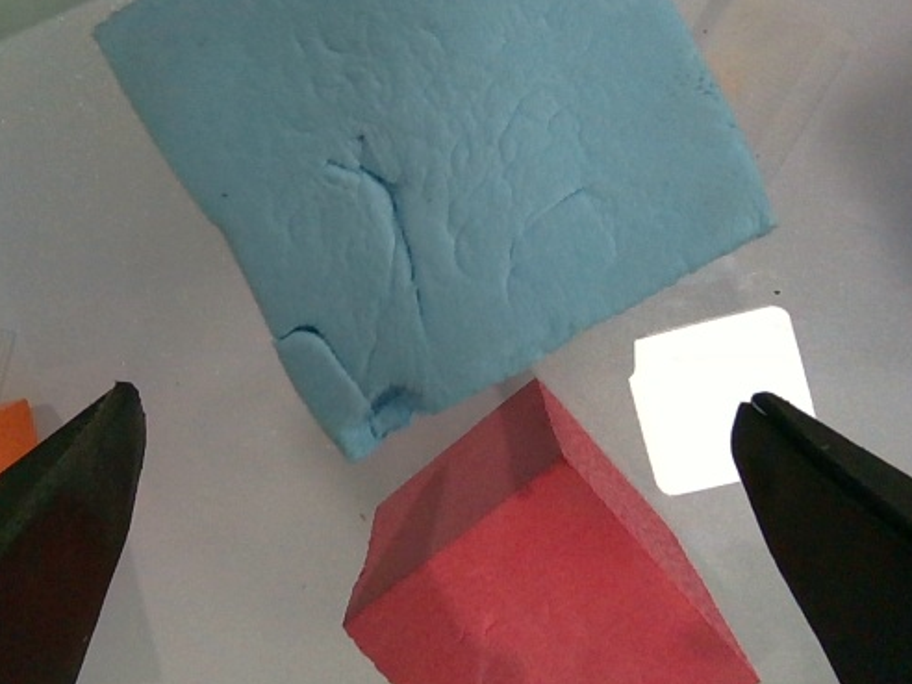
Input: In the wrist image, what vertical offset does the top blue block at (430, 91) have from the end effector's pointing axis? A rough figure will do.
Output: up: 4 cm
Input: Need depth of the top blue block at (430, 91) from the camera. A rough figure will do.
Output: 9 cm
